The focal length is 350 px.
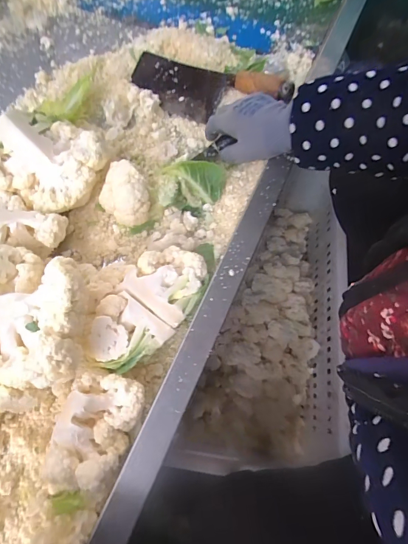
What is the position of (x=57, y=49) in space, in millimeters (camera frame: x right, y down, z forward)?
(-264, -401, 618)

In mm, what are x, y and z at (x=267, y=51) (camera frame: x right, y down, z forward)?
(108, -372, 581)

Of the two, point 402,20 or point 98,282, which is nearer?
point 98,282

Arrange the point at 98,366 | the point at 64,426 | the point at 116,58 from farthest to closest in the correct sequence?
the point at 116,58, the point at 98,366, the point at 64,426

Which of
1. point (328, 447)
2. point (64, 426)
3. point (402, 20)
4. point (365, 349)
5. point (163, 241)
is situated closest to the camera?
point (365, 349)

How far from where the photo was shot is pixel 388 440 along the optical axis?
0.199 m

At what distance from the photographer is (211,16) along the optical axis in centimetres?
62.0

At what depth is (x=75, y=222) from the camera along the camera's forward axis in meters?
0.479

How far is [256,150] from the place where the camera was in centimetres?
43.4

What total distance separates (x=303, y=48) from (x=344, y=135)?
30.0 centimetres

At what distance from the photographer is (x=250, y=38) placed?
23.50 inches

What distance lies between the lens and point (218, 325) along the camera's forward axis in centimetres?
36.8

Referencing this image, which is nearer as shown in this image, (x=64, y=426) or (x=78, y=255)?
(x=64, y=426)

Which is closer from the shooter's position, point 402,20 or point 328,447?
point 328,447

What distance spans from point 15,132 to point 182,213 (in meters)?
0.222

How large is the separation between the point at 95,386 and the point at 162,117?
40.1 cm

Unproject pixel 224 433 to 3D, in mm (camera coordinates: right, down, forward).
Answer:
(33, 261, 589)

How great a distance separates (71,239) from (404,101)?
0.416 meters

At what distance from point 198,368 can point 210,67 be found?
45.8 centimetres

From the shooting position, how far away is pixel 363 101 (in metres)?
0.352

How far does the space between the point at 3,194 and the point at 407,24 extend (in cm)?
133.6

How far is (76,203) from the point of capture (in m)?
0.452

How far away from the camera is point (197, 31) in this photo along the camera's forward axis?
0.602 m
